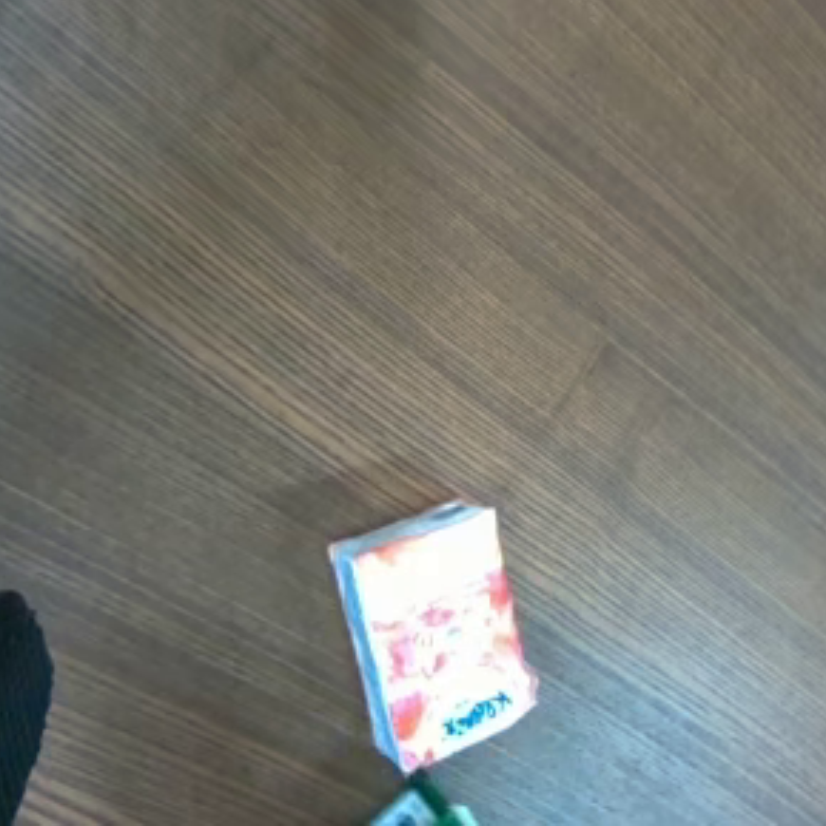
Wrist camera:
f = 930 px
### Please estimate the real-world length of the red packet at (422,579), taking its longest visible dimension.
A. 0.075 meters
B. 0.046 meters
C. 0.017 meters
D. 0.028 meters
A

